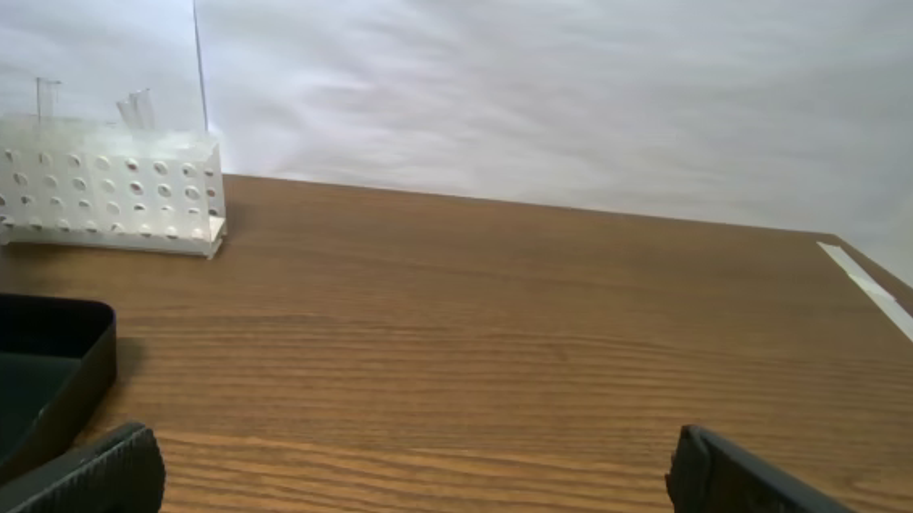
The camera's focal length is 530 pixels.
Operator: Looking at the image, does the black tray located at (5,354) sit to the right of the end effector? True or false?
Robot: False
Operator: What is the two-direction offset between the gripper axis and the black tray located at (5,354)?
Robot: 26.5cm left and 11.8cm down
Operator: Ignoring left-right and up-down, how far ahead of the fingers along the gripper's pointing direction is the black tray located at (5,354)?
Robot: 20.0cm
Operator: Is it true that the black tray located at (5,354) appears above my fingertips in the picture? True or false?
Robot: True
